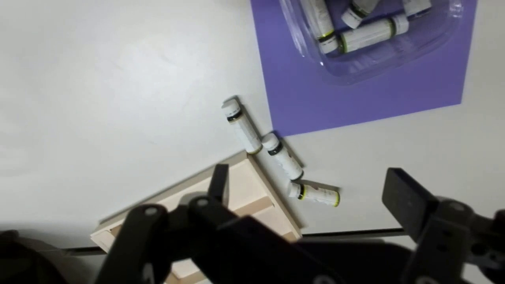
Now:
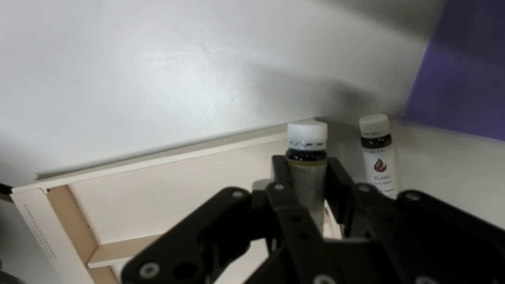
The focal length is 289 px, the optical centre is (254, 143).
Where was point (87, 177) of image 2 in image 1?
hidden
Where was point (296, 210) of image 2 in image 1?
on the gripper
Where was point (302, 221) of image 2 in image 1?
on the gripper
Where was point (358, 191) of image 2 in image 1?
on the gripper
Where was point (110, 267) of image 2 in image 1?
hidden
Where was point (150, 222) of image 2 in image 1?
hidden
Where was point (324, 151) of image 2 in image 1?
moved
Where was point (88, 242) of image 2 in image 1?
hidden
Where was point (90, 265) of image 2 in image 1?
hidden
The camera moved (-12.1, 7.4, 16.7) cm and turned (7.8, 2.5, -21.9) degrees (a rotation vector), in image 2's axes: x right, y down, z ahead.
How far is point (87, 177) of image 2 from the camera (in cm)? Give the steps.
In image 1: hidden, so can't triangulate
Depth ≈ 27.9 cm
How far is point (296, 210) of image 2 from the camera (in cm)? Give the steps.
In image 1: it moves with the camera, so can't triangulate
Depth ≈ 10.3 cm
